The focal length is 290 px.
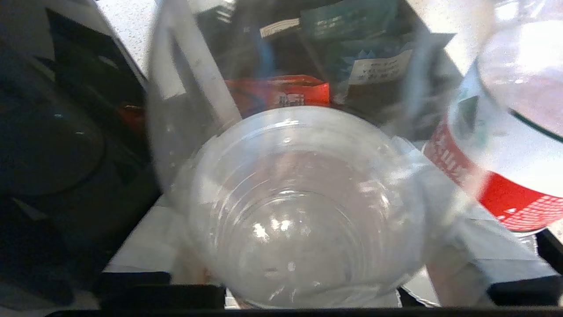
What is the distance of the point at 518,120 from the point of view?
0.10m

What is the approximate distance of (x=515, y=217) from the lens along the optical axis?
122 millimetres

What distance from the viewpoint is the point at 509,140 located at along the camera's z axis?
10.6 cm

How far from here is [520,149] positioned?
0.346 ft

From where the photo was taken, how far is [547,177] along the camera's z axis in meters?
0.10

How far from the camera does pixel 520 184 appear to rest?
11.1 centimetres

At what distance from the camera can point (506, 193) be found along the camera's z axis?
0.12m
